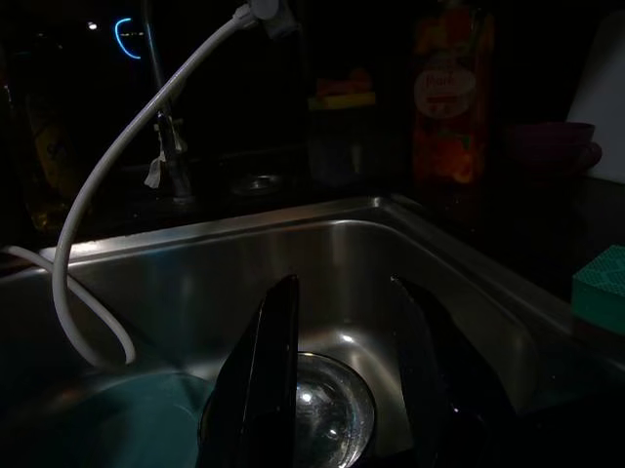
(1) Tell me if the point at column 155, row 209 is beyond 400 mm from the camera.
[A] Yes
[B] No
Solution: [A] Yes
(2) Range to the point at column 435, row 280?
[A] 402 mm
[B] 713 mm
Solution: [A] 402 mm
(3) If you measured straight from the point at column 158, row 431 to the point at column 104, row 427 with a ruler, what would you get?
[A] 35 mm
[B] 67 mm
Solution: [B] 67 mm
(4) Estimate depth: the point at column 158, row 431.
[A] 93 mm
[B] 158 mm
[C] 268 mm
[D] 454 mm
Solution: [D] 454 mm
